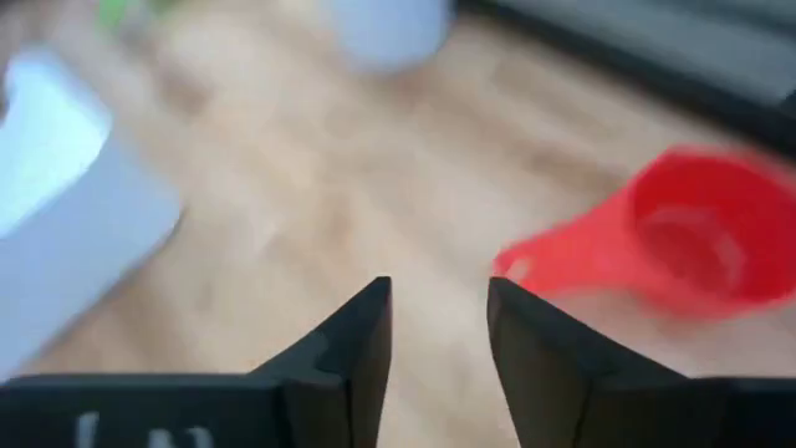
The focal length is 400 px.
[request] Which one are the fingertips closer to: the red cup seen at (687,242) or the white plant pot seen at (391,30)?
[reply] red cup
